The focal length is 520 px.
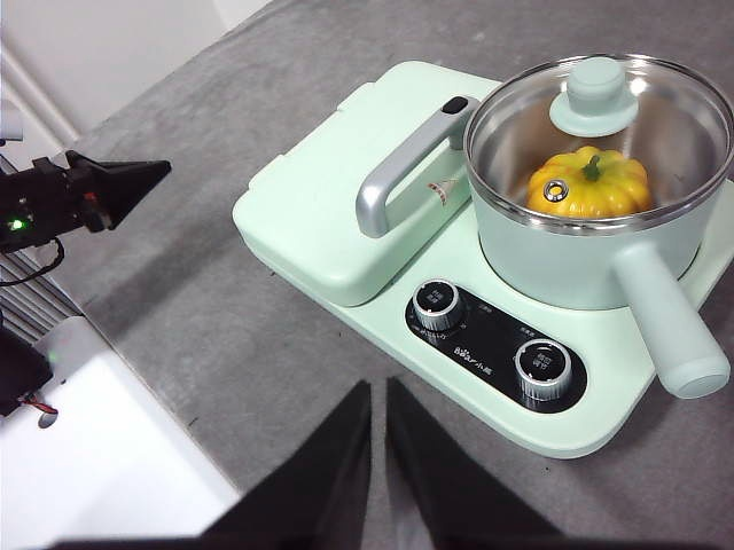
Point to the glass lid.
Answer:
(648, 109)

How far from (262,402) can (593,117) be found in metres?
0.329

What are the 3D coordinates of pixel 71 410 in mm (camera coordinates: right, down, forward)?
(-282, 128, 482)

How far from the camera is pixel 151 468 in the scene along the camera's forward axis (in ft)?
1.396

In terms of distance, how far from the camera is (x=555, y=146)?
15.02 inches

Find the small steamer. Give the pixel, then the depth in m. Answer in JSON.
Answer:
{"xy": [574, 269], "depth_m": 0.317}

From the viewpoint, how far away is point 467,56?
665 mm

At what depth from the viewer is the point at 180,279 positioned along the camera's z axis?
553 millimetres

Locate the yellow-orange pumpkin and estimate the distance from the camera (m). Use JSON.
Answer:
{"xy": [591, 189], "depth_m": 0.344}

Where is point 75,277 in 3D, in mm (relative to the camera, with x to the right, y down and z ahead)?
(-346, 5, 598)

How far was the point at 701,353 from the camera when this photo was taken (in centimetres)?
24.9

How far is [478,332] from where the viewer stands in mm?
360

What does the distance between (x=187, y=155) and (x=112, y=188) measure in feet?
0.805

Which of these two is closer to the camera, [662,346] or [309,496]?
[309,496]

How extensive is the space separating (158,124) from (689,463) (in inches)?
29.63

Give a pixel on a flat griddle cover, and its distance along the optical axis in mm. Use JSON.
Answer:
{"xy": [345, 195], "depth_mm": 430}

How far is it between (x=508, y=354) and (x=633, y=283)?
0.093 meters

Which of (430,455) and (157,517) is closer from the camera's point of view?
(430,455)

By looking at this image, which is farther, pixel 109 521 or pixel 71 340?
pixel 71 340

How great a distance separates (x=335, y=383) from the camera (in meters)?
0.430

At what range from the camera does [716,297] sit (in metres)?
0.390
